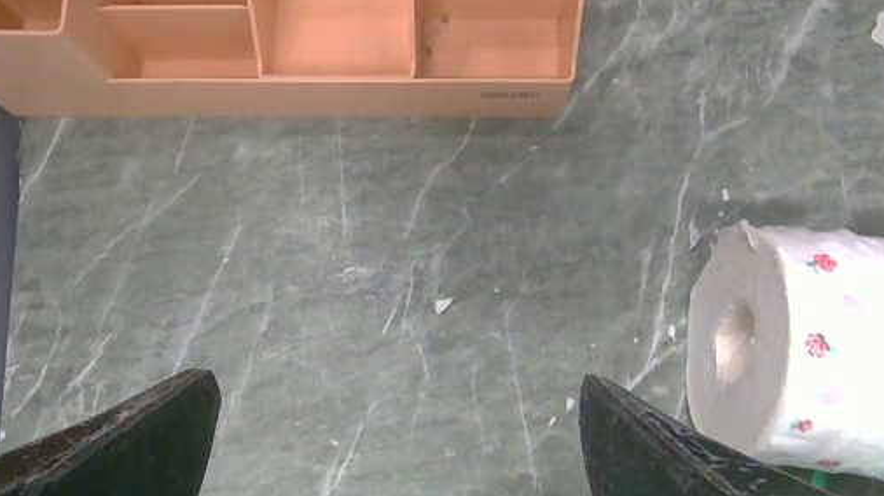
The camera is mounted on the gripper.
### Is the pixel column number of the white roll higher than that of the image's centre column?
Yes.

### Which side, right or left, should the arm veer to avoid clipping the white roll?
Left.

